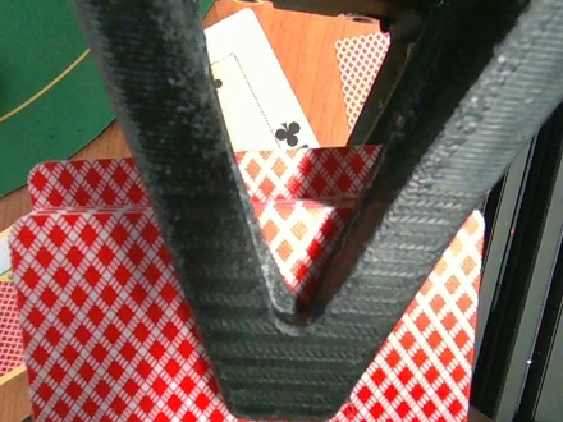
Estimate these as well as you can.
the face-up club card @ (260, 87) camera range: 9.3 inches
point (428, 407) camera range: 2.8 inches
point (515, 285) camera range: 10.3 inches
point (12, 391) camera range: 10.0 inches
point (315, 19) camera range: 10.1 inches
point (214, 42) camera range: 9.4 inches
